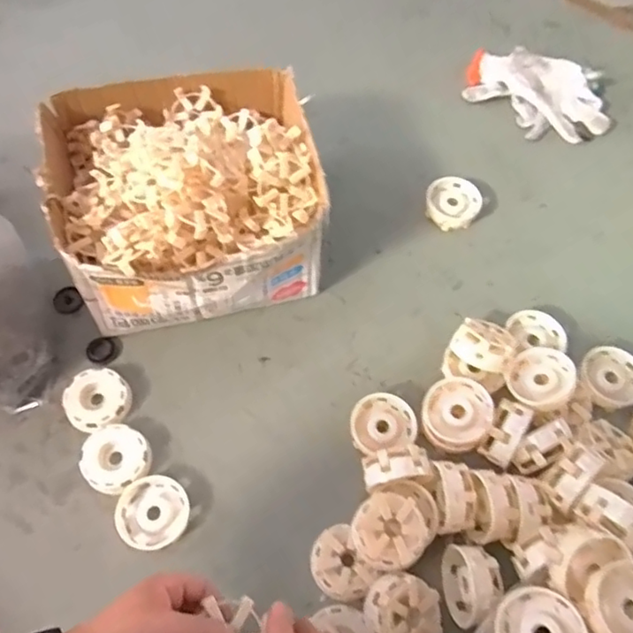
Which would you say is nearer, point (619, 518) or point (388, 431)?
point (619, 518)

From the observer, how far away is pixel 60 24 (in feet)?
3.075

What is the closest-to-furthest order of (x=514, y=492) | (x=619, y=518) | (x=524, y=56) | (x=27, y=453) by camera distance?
(x=619, y=518), (x=514, y=492), (x=27, y=453), (x=524, y=56)

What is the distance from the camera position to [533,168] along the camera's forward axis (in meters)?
0.836

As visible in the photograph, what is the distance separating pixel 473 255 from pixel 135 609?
21.48 inches

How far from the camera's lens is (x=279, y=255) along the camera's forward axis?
587 millimetres

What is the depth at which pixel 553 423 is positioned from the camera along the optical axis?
1.921 feet

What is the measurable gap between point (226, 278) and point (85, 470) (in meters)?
0.241

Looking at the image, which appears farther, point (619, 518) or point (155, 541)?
point (155, 541)

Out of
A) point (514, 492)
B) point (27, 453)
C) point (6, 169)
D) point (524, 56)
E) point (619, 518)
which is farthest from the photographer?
point (524, 56)

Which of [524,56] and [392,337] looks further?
[524,56]

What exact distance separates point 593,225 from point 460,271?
203mm

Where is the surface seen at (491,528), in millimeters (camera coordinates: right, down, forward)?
(165, 199, 555)

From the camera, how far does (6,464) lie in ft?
2.012

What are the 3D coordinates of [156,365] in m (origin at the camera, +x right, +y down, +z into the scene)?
(-0.182, 0.056, 0.671)

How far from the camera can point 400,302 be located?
0.716m

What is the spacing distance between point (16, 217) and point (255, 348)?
0.364 metres

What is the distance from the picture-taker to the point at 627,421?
65.9 cm

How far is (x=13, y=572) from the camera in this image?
0.557m

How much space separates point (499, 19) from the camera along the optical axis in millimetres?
964

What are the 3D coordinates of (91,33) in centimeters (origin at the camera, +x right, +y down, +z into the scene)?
(-36.0, -45.3, 94.4)

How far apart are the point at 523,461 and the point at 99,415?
17.30 inches

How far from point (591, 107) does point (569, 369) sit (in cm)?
45.2
